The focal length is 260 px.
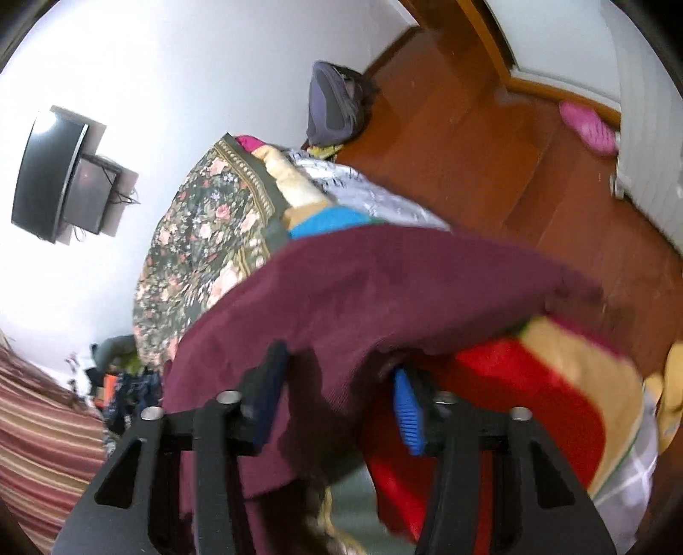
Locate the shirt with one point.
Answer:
(384,290)

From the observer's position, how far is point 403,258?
5.51 inches

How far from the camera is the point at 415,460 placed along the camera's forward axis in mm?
91

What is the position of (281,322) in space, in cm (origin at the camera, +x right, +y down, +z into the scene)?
(-2.9, 2.2, 14.7)

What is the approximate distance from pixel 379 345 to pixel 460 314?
3.9cm

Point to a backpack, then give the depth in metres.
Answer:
(333, 106), 1.072 metres

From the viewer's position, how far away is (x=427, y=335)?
103mm

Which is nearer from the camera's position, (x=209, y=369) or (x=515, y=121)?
(x=209, y=369)

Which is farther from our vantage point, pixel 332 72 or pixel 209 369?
pixel 332 72

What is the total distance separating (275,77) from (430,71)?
2.728ft

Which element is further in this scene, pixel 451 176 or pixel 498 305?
pixel 451 176

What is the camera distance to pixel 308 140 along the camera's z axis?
1256 millimetres

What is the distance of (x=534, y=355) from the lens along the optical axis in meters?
0.10

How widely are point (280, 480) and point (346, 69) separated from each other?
1.55 meters

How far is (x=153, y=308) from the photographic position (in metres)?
0.70

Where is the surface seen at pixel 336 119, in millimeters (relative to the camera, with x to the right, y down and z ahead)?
(19, -802, 1106)

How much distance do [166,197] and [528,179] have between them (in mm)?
1658

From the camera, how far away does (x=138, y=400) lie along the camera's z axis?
1.394ft

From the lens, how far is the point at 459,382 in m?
0.11
